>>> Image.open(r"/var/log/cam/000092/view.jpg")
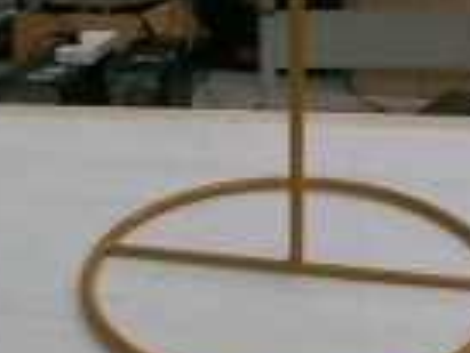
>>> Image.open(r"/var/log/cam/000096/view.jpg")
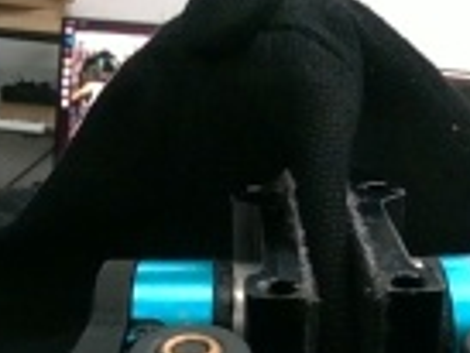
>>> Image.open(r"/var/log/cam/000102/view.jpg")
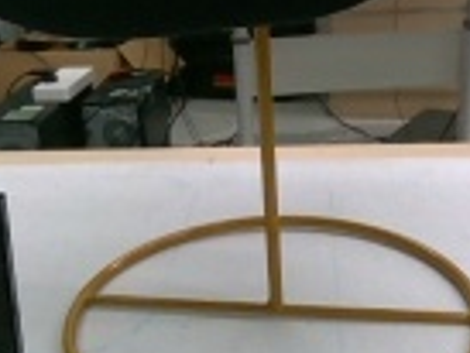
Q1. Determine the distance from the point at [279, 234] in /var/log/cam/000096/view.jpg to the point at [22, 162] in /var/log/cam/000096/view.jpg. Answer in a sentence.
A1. A straight line from the point at [279, 234] in /var/log/cam/000096/view.jpg to the point at [22, 162] in /var/log/cam/000096/view.jpg would be 332.2 cm long.

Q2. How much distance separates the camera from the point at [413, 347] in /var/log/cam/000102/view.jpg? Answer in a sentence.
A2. The depth of the point at [413, 347] in /var/log/cam/000102/view.jpg is 25.6 cm.

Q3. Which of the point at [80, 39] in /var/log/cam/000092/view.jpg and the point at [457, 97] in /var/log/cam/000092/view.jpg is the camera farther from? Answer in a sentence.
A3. Between the point at [80, 39] in /var/log/cam/000092/view.jpg and the point at [457, 97] in /var/log/cam/000092/view.jpg, the object deeper in the scene is the point at [457, 97] in /var/log/cam/000092/view.jpg.

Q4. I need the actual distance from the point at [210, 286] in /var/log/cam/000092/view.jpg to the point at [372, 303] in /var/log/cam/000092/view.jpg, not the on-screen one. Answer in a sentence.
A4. Between the point at [210, 286] in /var/log/cam/000092/view.jpg and the point at [372, 303] in /var/log/cam/000092/view.jpg, the distance is 5.8 cm.

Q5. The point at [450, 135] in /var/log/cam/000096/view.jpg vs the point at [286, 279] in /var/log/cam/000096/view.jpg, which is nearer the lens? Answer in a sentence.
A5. In the depth comparison of the point at [450, 135] in /var/log/cam/000096/view.jpg and the point at [286, 279] in /var/log/cam/000096/view.jpg, the closer one is the point at [286, 279] in /var/log/cam/000096/view.jpg.

